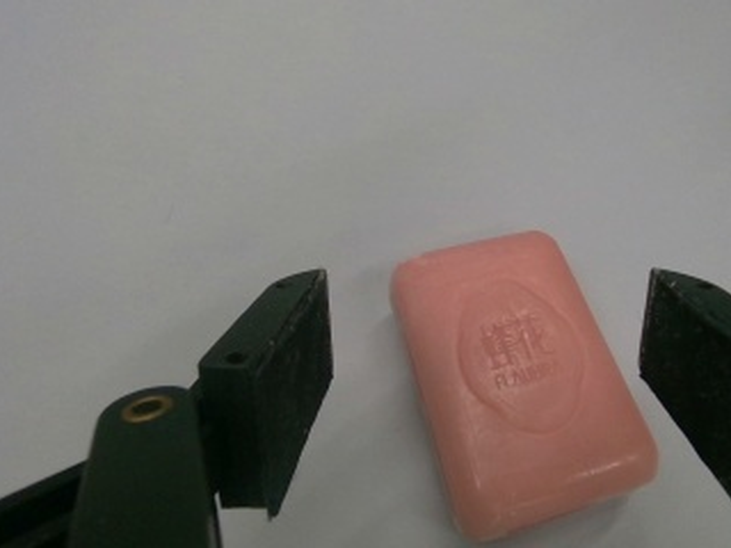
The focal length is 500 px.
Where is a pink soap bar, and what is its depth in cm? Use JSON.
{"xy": [542, 439], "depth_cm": 11.9}
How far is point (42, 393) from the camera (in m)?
0.144
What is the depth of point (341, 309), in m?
0.164
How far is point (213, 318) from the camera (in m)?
0.160
